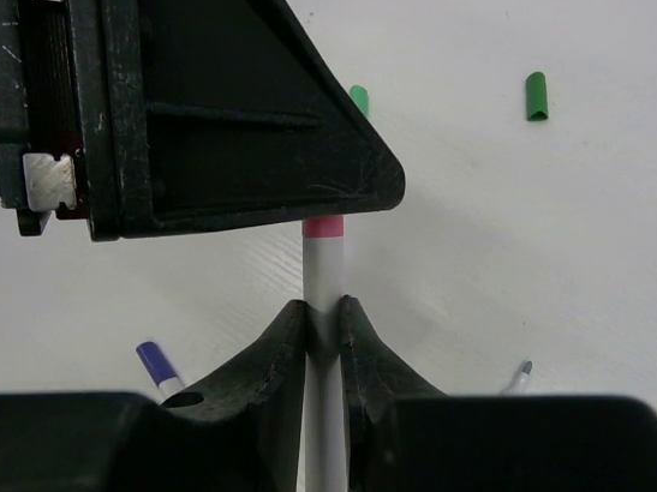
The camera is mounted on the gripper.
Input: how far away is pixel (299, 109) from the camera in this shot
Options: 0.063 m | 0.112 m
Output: 0.112 m
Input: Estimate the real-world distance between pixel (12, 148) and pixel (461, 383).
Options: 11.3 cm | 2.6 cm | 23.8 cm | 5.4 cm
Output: 23.8 cm
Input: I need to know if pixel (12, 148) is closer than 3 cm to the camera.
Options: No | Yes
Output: No
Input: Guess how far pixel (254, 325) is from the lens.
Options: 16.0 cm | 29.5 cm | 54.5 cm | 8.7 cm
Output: 29.5 cm
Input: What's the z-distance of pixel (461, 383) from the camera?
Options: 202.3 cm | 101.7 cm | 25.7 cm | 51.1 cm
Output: 25.7 cm
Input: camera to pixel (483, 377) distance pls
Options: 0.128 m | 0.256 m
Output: 0.256 m
